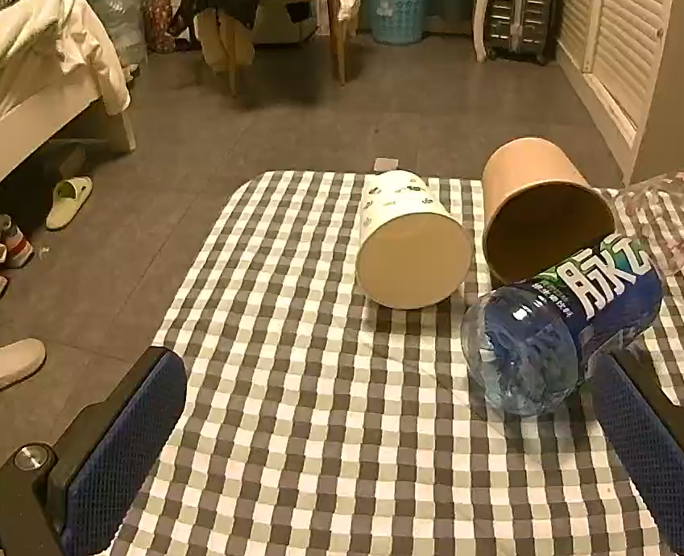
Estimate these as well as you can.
What is the depth value of pixel [471, 76]? (Unit: meters) Leave out the unit.
2.01

Checking: how far is pixel [383, 168] from my camera right now? (Unit: meters) Leave out the unit.
1.44

Can you estimate how far pixel [72, 339] is from pixel [471, 76]? (Unit: meters) Leave out the unit.
1.87

